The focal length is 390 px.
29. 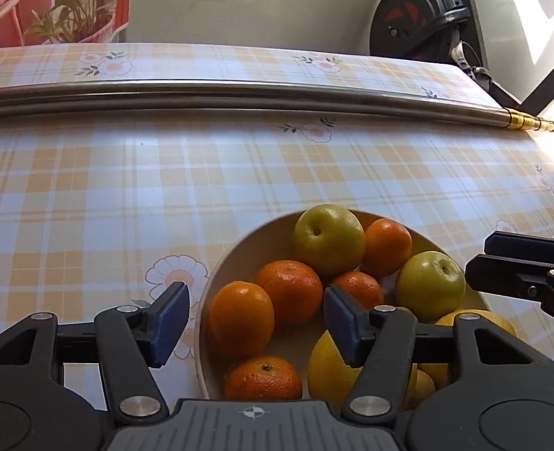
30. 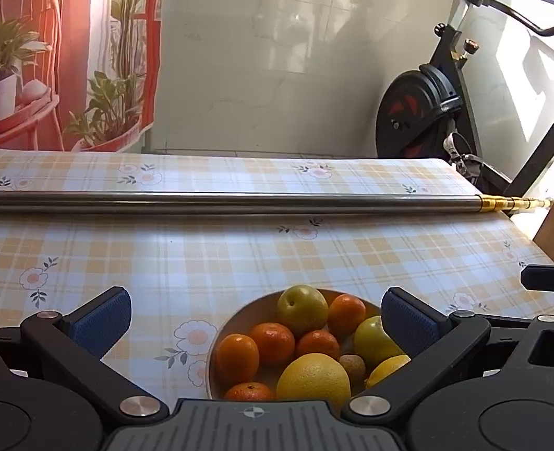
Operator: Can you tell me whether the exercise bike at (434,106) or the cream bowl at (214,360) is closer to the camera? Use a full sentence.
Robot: Between the exercise bike at (434,106) and the cream bowl at (214,360), the lens is nearest to the cream bowl.
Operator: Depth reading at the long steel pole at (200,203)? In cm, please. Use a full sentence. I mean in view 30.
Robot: Along the camera's viewing axis, the long steel pole at (200,203) is 45.6 cm out.
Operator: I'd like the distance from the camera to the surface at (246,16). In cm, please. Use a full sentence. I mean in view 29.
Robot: In camera coordinates, the surface at (246,16) has a depth of 131.2 cm.
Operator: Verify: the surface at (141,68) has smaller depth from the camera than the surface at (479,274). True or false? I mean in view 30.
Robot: False
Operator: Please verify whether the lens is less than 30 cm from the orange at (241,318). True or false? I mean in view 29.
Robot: True
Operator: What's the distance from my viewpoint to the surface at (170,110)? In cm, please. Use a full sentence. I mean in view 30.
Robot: As far as I can tell, the surface at (170,110) is 142.2 cm from the camera.
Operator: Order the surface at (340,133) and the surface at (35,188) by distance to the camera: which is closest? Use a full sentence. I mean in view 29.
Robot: Of the surface at (340,133) and the surface at (35,188), the camera is closer to the surface at (35,188).
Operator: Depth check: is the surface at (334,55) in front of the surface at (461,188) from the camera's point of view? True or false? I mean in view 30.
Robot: False
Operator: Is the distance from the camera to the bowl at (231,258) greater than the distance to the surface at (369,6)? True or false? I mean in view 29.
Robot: False
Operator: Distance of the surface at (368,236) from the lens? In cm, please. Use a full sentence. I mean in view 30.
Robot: From the lens, the surface at (368,236) is about 49.9 cm away.
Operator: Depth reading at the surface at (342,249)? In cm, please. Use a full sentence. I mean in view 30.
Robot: Measured from the camera, the surface at (342,249) is 46.7 cm away.
